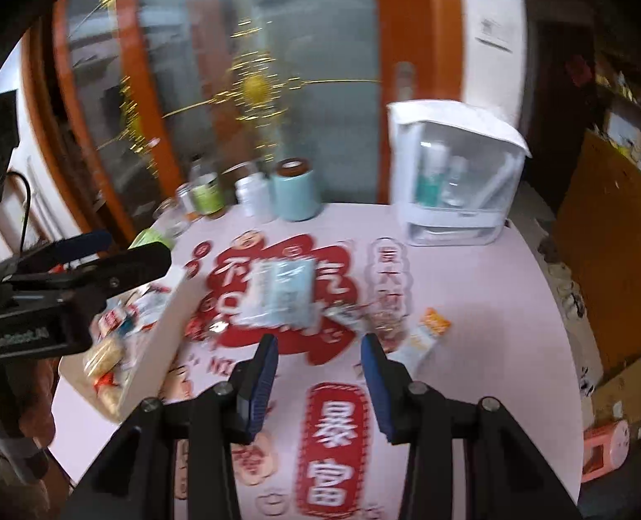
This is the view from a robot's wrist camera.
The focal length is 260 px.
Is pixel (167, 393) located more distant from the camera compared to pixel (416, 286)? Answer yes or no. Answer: No.
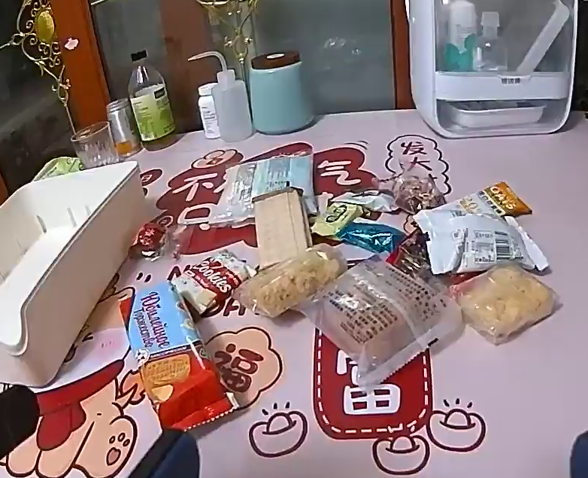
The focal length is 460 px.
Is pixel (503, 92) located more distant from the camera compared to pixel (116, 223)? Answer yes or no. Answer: Yes.
